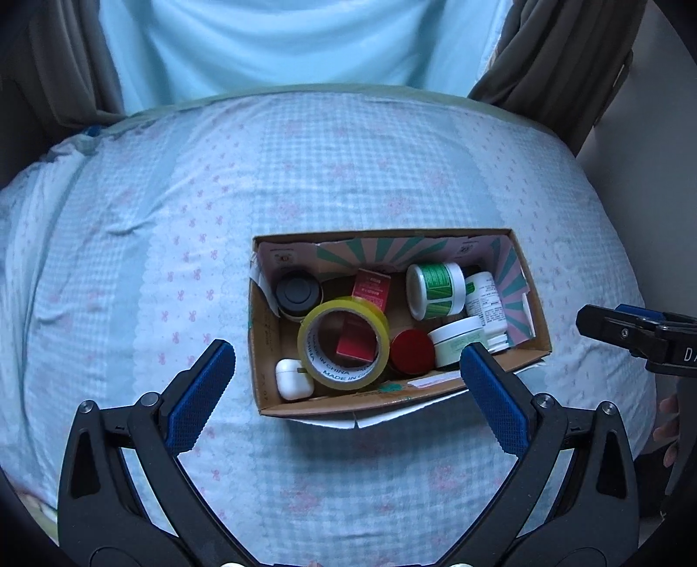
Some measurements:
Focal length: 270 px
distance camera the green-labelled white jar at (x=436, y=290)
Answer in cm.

28.8 cm

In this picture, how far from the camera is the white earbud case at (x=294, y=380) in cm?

24.8 cm

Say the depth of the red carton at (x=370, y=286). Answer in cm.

31.2 cm

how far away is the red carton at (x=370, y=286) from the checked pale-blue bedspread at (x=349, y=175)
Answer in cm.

21.5 cm

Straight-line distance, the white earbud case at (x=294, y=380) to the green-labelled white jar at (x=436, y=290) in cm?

17.9 cm

